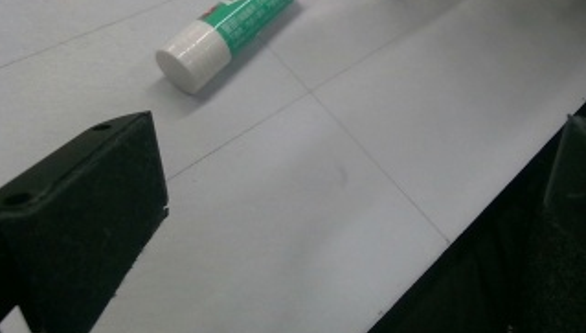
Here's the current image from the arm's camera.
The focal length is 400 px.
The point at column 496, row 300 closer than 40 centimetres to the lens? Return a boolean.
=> true
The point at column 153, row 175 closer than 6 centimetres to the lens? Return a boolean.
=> false
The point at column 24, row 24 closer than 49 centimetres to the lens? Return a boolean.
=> true
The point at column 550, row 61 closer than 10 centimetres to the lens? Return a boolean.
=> false
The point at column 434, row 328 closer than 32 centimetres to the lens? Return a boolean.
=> true
